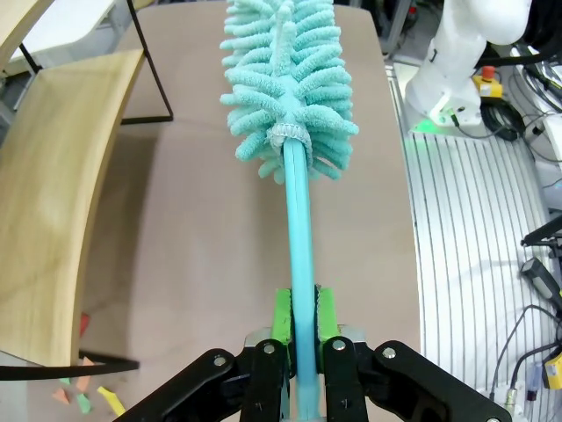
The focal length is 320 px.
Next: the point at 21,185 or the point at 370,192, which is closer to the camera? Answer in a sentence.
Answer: The nearer to the camera, of the point at 21,185 and the point at 370,192, is the point at 21,185.
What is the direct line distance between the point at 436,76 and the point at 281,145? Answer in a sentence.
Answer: A straight line from the point at 436,76 to the point at 281,145 would be 64.7 centimetres long.
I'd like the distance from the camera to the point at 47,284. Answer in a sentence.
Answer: The range from the camera to the point at 47,284 is 24.9 centimetres.
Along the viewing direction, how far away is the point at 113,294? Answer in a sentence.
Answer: From the lens, the point at 113,294 is about 40.4 centimetres away.
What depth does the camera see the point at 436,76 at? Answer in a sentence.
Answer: As far as I can tell, the point at 436,76 is 60.8 centimetres from the camera.
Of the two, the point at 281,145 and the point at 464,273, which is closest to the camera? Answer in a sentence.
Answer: Between the point at 464,273 and the point at 281,145, the nearer to the camera turns out to be the point at 281,145.
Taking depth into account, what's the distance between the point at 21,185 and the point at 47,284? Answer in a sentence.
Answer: The straight-line distance between the point at 21,185 and the point at 47,284 is 13.7 centimetres.
